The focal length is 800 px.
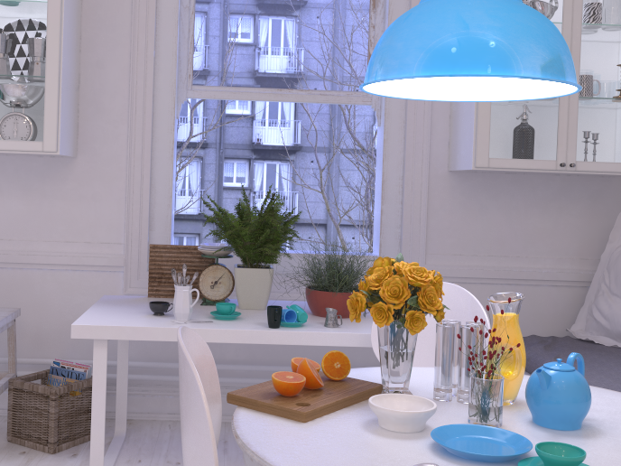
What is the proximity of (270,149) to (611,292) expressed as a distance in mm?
3966

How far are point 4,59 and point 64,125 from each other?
38 centimetres

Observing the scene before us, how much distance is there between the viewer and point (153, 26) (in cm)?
375

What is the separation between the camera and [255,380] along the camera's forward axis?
151 inches

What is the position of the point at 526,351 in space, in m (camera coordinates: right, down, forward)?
(0.90, 0.49, 3.46)

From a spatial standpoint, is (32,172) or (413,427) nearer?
(413,427)

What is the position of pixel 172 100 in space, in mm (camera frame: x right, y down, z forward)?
(-667, -641, 3822)

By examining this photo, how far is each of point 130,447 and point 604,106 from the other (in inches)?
99.6

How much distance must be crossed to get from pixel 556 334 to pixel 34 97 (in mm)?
2707

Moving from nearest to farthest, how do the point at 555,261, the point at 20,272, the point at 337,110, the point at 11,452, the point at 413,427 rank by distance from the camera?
the point at 413,427, the point at 11,452, the point at 20,272, the point at 555,261, the point at 337,110

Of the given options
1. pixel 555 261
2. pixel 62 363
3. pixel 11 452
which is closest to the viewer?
pixel 11 452

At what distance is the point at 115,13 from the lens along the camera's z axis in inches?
147

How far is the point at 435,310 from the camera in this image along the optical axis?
1953 millimetres

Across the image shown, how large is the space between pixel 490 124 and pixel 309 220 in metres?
3.81

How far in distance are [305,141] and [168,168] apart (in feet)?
11.4

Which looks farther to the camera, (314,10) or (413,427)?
(314,10)

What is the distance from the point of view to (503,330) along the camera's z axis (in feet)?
6.54

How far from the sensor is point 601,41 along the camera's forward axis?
11.7 feet

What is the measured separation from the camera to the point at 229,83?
3953 mm

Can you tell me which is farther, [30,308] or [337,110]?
[337,110]

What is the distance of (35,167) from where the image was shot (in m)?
3.74

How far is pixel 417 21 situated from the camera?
198 centimetres

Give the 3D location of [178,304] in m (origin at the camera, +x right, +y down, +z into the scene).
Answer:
(-0.49, 0.27, 2.98)
